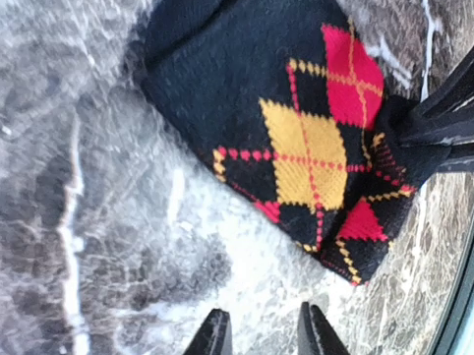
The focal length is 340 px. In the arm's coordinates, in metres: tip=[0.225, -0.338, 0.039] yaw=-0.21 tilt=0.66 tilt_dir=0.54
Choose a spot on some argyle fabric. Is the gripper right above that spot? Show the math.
Argyle fabric: pixel (264, 77)
Where the gripper would land: (226, 287)
Gap right in the picture ≈ 0.009 m
Gap up in the picture ≈ 0.072 m
Picture right, in the arm's axes = (cos(yaw), sin(yaw)) = (cos(-0.21), sin(-0.21)) = (0.978, -0.208)
Picture up, in the arm's axes = (-sin(yaw), cos(yaw)) = (0.208, 0.978)
Move = gap right × picture right + gap up × picture up = 0.009 × (0.978, -0.208) + 0.072 × (0.208, 0.978) = (0.024, 0.069) m
New position = tip + move = (0.225, -0.338) + (0.024, 0.069) = (0.249, -0.269) m
Length of the move = √(0.024² + 0.069²) = 0.073 m
Lined up (within 0.02 m)? 0.073 ≥ 0.02, so no
